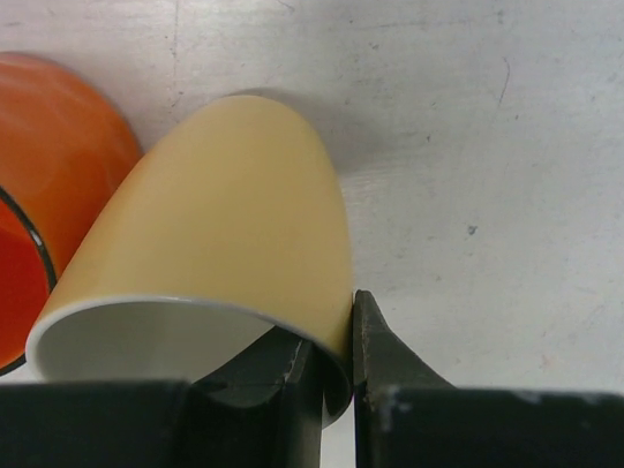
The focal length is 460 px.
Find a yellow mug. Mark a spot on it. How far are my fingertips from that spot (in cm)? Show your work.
Where the fingertips would meet: pixel (339, 298), depth ≈ 14.9 cm
Yellow mug: pixel (217, 246), depth ≈ 10.0 cm
Forward = object depth − fingertip depth = 10.0 − 14.9 = -4.9 cm
Right of the fingertips ≈ -2.5 cm
Down from the fingertips ≈ -1.7 cm
Distance = √(forward² + right² + down²) = √((-4.9)² + (-2.5)² + (-1.7)²) = 5.8 cm
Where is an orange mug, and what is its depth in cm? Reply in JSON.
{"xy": [64, 149], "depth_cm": 13.7}
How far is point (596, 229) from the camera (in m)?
0.22
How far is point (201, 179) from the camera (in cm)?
11.4
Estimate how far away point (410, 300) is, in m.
0.24
